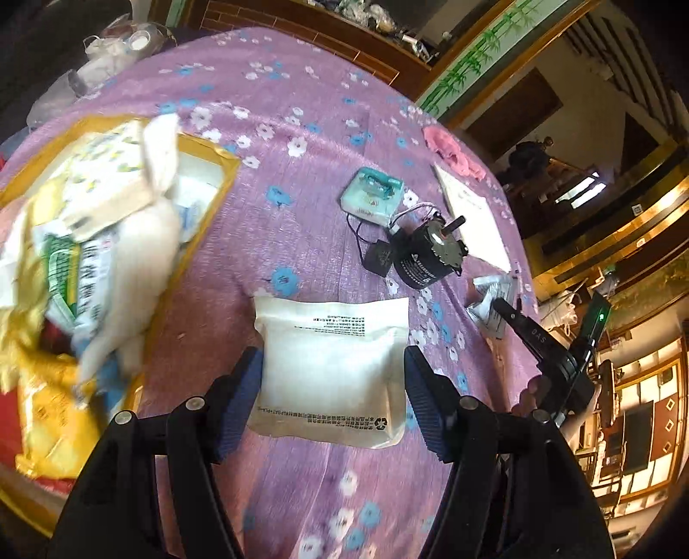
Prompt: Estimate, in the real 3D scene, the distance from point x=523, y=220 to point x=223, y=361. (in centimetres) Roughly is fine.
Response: My estimate is 308 cm.

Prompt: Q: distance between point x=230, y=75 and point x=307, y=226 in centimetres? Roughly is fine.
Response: I get 29 cm.

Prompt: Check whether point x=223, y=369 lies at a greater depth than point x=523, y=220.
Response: No

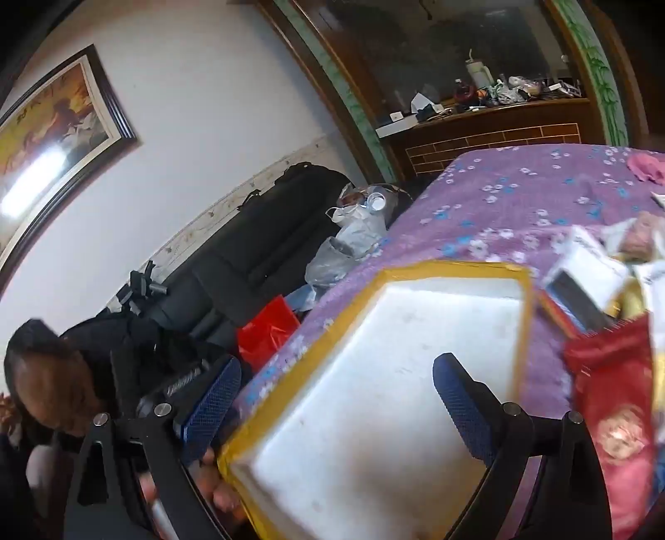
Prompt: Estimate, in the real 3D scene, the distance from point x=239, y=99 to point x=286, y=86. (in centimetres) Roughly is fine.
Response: My estimate is 37 cm.

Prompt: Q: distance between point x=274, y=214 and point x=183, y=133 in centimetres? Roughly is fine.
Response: I get 77 cm.

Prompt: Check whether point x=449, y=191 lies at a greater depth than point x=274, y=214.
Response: No

